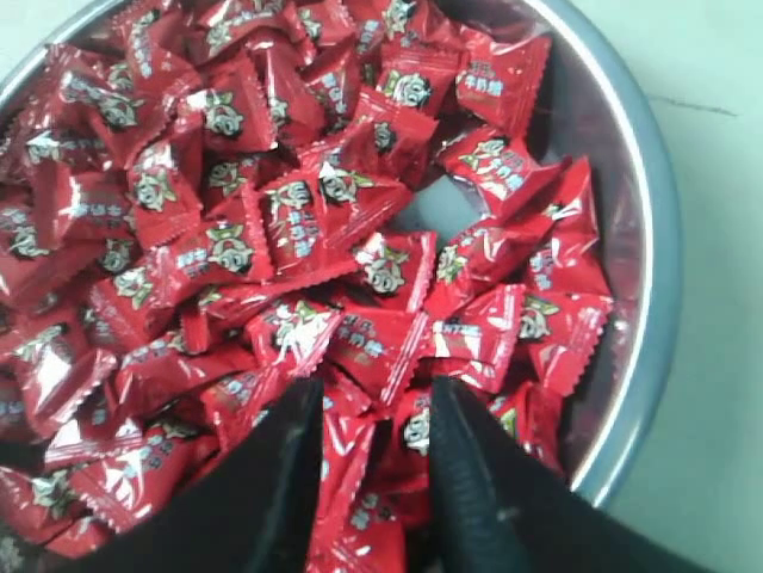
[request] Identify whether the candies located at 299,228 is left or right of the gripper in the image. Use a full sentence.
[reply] To grasp the candies located at 299,228, the jaws have to slide left.
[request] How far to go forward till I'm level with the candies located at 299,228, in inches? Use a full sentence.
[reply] Depth-wise, along the approach, the candies located at 299,228 lies in front of the fingers by 2.7 in.
